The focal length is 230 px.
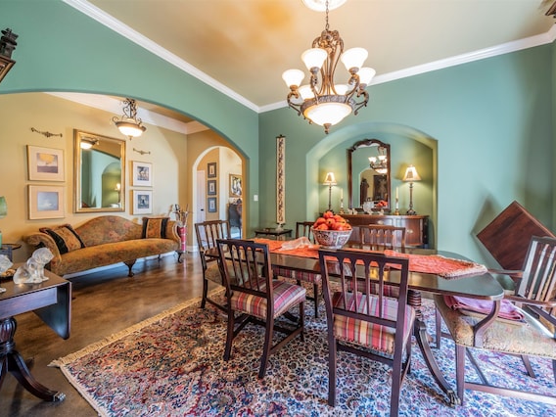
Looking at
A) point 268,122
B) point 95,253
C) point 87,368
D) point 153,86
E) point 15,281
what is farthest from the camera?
point 268,122

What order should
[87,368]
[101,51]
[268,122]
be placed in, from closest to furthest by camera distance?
[87,368] → [101,51] → [268,122]

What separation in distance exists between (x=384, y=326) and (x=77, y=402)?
194 centimetres

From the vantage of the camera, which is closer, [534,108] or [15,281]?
[15,281]

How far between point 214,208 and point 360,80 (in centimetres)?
535

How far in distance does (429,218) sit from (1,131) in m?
6.31

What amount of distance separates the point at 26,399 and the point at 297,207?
3.60 m

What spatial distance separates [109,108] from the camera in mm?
4463

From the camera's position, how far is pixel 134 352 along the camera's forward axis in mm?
1982

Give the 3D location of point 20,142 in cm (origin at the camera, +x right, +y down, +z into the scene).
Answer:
(-363, -94, 350)

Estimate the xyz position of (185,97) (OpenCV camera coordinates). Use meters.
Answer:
(-1.26, -1.54, 3.29)

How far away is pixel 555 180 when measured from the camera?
2.44 m

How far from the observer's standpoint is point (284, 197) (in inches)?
175

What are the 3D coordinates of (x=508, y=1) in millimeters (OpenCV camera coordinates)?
(2156, -1931, 2047)

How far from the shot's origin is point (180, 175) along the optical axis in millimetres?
5759

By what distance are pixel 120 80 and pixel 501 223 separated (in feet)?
14.8

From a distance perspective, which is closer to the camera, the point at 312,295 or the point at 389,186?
the point at 312,295

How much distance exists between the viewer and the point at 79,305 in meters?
2.90

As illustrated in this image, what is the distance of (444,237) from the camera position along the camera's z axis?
3.05m

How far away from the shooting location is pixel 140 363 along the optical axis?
6.08ft

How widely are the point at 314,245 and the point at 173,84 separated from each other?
9.05 feet

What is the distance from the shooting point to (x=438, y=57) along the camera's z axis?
291 centimetres
